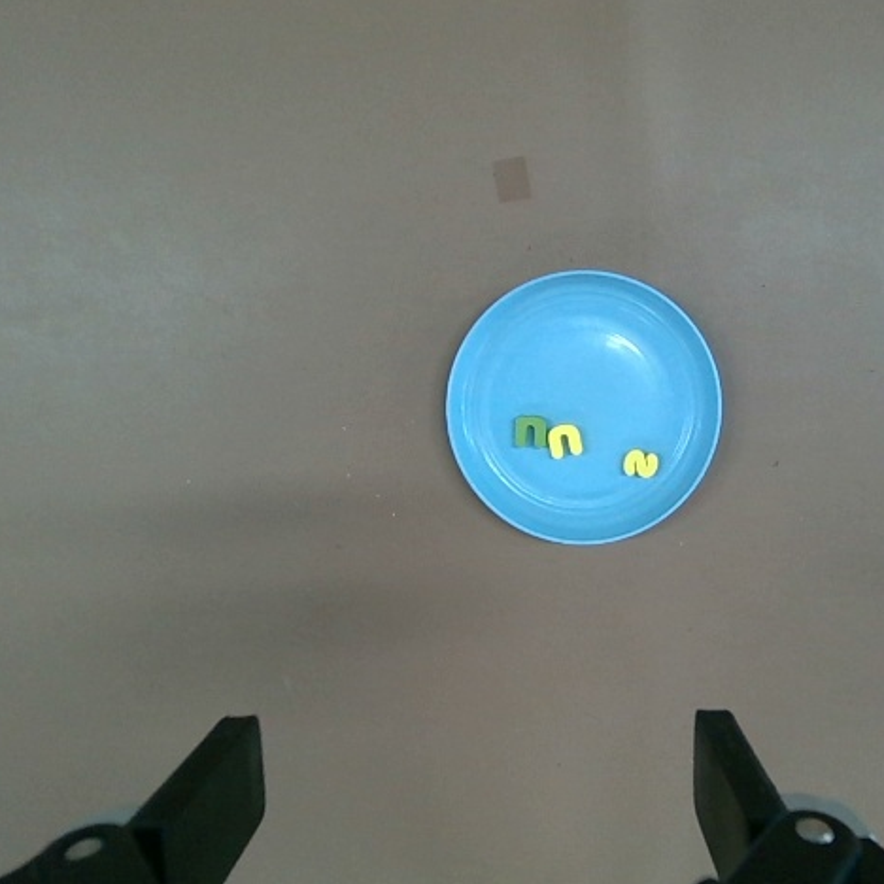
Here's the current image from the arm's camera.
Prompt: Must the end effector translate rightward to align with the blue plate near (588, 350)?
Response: Yes

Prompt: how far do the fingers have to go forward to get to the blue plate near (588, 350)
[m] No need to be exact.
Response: 0.39

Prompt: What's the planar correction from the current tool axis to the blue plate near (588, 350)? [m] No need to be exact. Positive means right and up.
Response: (0.05, 0.10)

